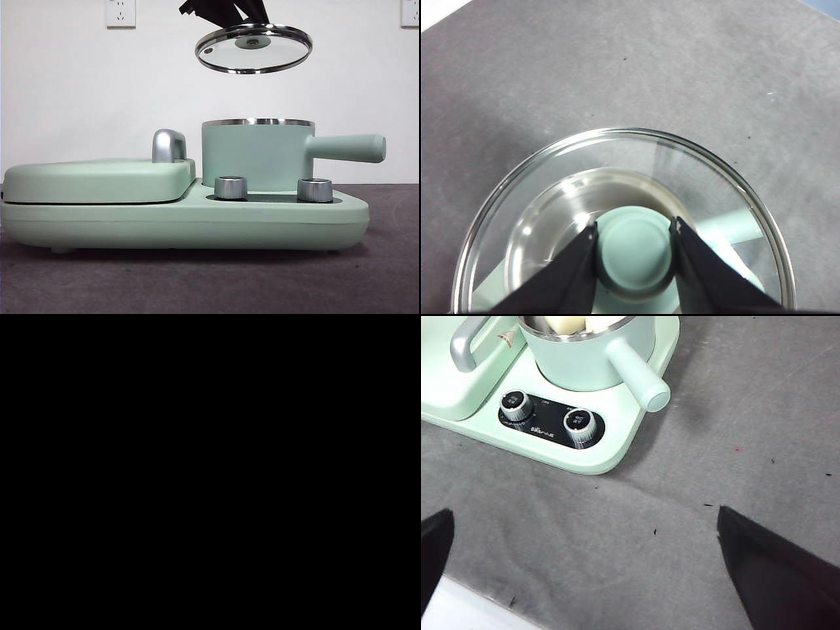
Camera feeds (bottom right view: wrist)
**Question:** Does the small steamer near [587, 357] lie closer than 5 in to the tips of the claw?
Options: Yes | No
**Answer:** No

